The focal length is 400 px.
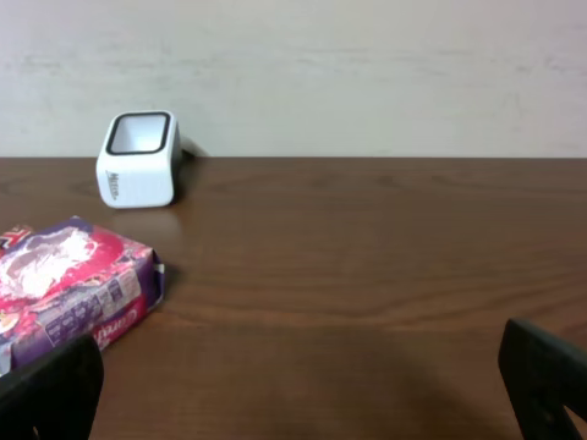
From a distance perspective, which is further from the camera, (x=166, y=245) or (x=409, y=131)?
(x=409, y=131)

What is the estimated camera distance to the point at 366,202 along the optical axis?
49.1 centimetres

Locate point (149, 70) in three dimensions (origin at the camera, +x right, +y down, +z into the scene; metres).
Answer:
(-0.203, -0.211, 0.555)

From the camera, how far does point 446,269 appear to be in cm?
37.9

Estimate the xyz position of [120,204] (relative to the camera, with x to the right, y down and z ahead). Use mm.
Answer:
(-209, -18, 476)

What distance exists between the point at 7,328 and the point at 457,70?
22.25 inches

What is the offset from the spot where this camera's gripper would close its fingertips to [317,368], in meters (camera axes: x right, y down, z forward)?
(0.018, 0.073, 0.191)

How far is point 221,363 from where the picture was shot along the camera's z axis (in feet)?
0.96

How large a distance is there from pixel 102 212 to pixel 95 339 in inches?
9.09

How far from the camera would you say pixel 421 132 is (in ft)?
1.92

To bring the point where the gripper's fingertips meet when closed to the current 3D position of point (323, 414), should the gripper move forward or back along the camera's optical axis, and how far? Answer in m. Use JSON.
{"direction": "forward", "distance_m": 0.161}

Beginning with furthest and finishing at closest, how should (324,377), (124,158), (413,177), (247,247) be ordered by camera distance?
1. (413,177)
2. (124,158)
3. (247,247)
4. (324,377)

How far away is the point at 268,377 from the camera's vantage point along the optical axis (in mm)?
281

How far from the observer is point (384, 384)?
0.28 m

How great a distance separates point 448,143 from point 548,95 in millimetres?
144

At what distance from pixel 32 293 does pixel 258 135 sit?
392 mm

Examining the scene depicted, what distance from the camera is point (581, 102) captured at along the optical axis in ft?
1.82

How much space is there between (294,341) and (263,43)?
1.308ft

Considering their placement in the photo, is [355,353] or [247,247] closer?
[355,353]

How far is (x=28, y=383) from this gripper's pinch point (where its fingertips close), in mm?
53

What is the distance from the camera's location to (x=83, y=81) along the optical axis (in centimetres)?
57.0

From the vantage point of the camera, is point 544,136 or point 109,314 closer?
point 109,314

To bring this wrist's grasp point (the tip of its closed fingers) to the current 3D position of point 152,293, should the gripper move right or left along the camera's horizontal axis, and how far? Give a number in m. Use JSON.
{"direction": "left", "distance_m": 0.115}

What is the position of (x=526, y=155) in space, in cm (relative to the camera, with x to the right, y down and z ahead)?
(35.3, -9.7, 59.8)

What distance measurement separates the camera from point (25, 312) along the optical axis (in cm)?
25.9

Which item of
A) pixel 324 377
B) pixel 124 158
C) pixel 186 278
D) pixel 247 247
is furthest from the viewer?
pixel 124 158

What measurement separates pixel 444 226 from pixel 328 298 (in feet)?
0.59
